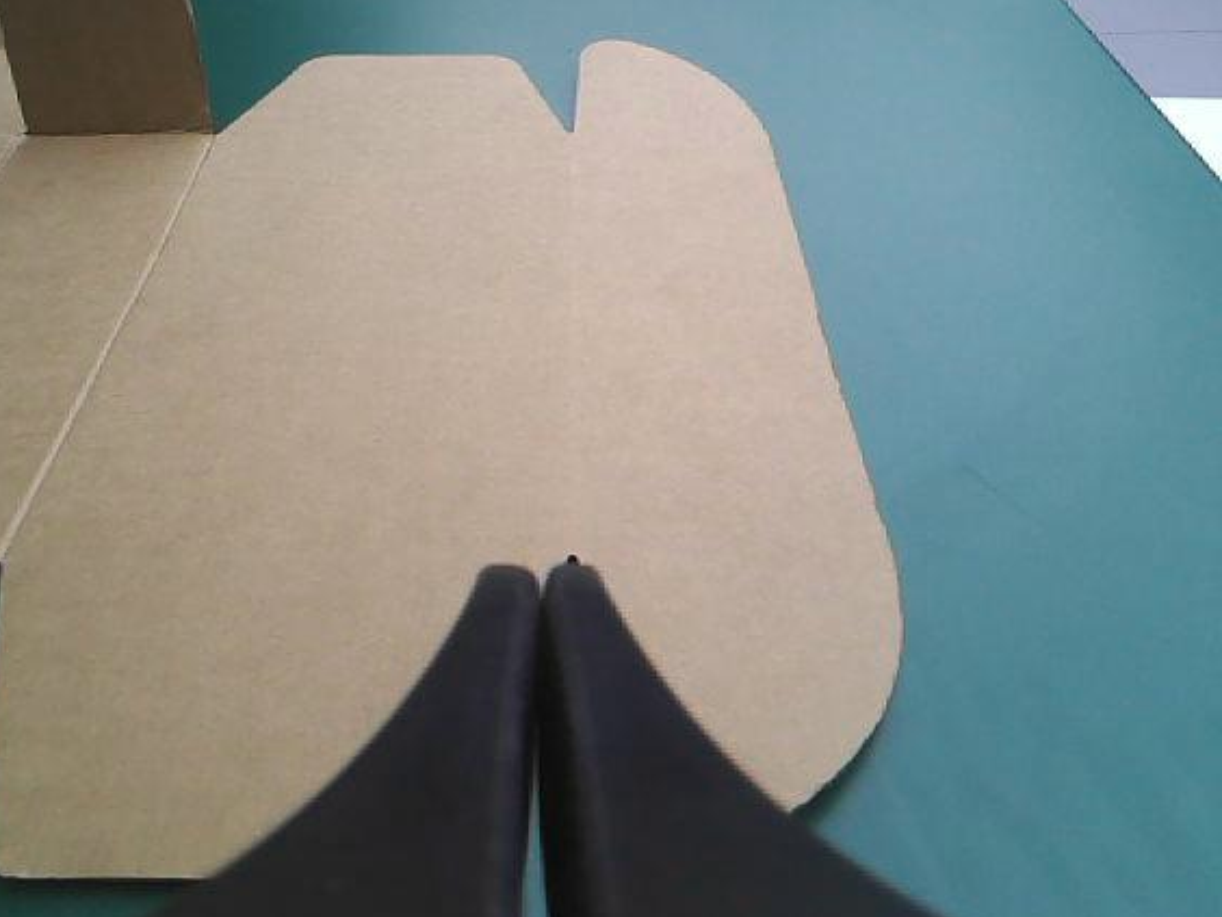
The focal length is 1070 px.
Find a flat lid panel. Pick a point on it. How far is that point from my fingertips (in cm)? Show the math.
Where the fingertips would meet: at (538, 641), depth ≈ 12.2 cm
Flat lid panel: at (466, 369), depth ≈ 40.8 cm
Ahead = object depth - fingertip depth = 40.8 - 12.2 = 28.6 cm
Right of the fingertips ≈ -2.4 cm
Down from the fingertips ≈ -2.8 cm
Distance = √(ahead² + right² + down²) = √(28.6² + (-2.4)² + (-2.8)²) = 28.8 cm
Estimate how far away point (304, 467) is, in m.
0.369
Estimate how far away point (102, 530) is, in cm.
34.7
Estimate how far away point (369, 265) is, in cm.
45.9
